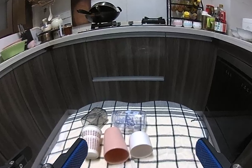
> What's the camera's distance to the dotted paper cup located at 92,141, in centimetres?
Somewhere near 36.5 cm.
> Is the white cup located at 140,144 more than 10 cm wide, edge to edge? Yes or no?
No
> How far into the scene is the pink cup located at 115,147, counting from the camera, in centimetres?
It's about 32.8 cm away.
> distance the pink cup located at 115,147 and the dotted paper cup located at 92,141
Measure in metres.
Roughly 0.090 m in a straight line.
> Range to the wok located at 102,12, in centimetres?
Maybe 86.0 cm.
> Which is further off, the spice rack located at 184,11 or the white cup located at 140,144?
I'd go with the spice rack.
